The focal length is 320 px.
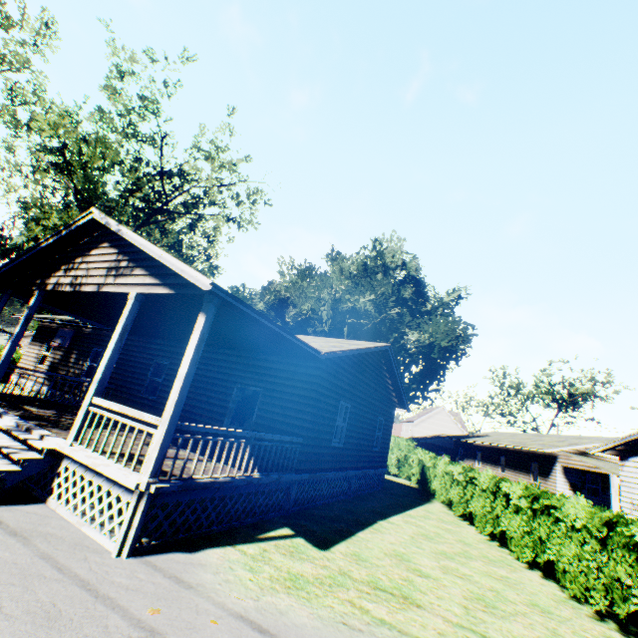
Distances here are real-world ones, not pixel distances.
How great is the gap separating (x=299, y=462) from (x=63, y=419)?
7.20 m

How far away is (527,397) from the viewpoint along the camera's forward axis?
156 feet

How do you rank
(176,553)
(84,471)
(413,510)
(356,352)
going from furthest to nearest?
1. (413,510)
2. (356,352)
3. (84,471)
4. (176,553)

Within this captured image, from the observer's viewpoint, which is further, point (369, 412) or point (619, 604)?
point (369, 412)

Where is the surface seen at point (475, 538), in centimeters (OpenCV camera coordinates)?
(565, 796, 1155)

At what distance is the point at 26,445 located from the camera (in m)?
7.09

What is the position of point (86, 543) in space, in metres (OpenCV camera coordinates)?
(-3.75, 3.62, 5.13)

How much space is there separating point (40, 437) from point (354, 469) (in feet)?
35.0

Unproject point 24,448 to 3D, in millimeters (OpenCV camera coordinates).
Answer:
(-6078, 2664, 6582)

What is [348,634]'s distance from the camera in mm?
4465

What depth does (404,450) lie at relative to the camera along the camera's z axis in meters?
24.6

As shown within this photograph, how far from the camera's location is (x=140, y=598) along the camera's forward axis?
4.16 m

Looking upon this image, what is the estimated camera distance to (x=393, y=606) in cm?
550

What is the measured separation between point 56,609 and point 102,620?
54cm

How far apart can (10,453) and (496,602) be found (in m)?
10.2

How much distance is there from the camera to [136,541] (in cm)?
512

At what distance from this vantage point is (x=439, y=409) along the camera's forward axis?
64.8 meters

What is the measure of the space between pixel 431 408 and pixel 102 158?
6937 centimetres

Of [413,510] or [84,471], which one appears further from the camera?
[413,510]

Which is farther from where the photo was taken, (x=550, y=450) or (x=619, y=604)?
(x=550, y=450)

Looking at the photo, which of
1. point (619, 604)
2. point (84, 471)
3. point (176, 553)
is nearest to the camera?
point (176, 553)

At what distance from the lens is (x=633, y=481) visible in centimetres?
1497

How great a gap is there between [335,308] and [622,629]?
3202 centimetres
